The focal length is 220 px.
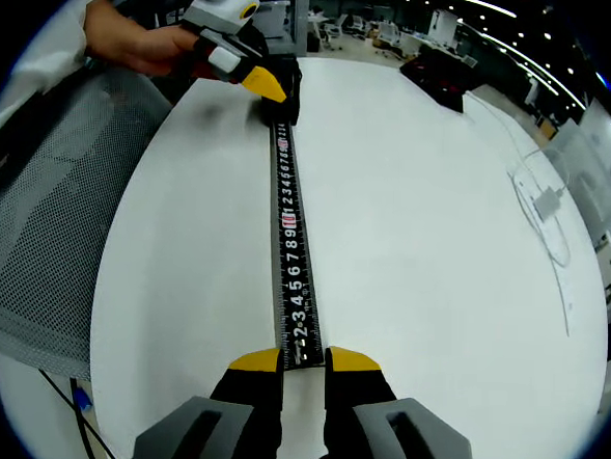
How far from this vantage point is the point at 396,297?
0.481ft

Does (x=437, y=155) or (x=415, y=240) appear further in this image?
(x=437, y=155)

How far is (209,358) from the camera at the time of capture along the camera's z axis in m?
0.119

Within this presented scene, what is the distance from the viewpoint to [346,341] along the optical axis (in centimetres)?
13.1

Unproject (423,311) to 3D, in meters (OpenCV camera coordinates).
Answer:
(0.090, 0.061, 0.141)

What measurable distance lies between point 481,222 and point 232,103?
37.7cm

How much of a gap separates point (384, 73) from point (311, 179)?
423mm

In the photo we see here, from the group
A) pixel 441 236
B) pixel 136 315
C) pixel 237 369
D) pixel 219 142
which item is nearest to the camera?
pixel 237 369

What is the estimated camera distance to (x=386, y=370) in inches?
4.75

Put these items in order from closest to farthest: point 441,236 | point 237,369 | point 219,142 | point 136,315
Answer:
1. point 237,369
2. point 136,315
3. point 441,236
4. point 219,142

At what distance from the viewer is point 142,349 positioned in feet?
0.372

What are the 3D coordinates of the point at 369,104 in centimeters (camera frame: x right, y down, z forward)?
(9.5, -18.6, 27.8)

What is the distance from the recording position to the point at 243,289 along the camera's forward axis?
0.475 feet

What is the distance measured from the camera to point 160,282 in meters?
0.141

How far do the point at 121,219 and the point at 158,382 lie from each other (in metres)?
0.158

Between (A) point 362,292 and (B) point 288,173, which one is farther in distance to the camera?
(B) point 288,173

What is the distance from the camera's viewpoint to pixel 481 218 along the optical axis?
18.9 centimetres

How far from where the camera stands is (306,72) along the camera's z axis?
37.7 centimetres

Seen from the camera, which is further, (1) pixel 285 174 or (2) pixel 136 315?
(1) pixel 285 174

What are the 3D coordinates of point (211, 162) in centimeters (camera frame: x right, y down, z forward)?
(-9.6, -6.9, 20.3)

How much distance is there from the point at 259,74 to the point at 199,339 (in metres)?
0.247

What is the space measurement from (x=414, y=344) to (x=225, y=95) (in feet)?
1.400

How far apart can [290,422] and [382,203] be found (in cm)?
18.8
